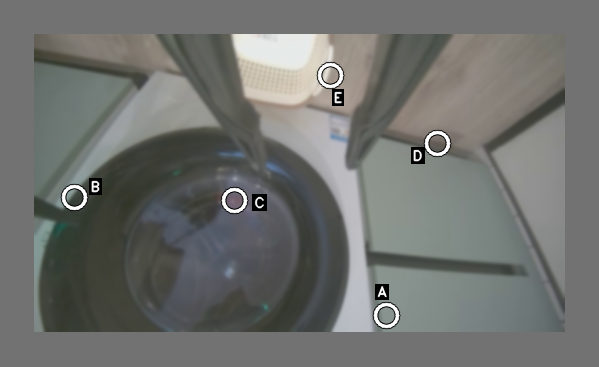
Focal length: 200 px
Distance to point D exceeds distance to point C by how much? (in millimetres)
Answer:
400 millimetres.
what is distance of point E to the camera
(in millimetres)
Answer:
598 millimetres.
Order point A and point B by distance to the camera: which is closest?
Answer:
Point B.
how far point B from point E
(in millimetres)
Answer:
637 millimetres.
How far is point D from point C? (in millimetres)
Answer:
855 millimetres.
